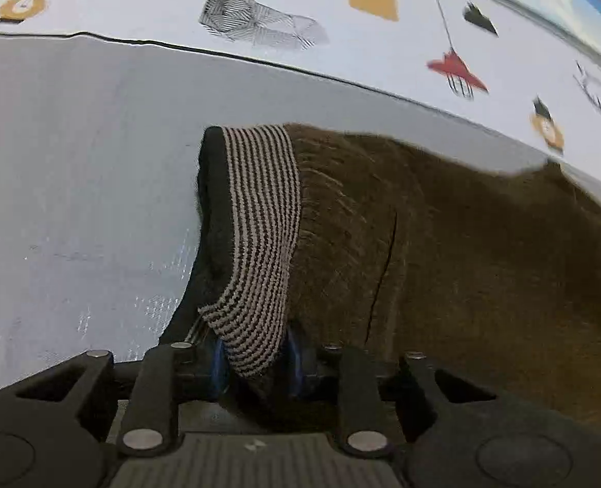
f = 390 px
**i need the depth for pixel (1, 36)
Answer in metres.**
0.255 m from the camera.

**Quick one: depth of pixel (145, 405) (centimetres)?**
Somewhere near 7.1 cm.

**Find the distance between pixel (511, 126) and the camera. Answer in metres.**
0.360 m.

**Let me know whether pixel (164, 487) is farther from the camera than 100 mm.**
No.

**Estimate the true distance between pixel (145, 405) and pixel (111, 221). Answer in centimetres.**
I get 18.9 cm.

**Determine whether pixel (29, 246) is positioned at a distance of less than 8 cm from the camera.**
No.

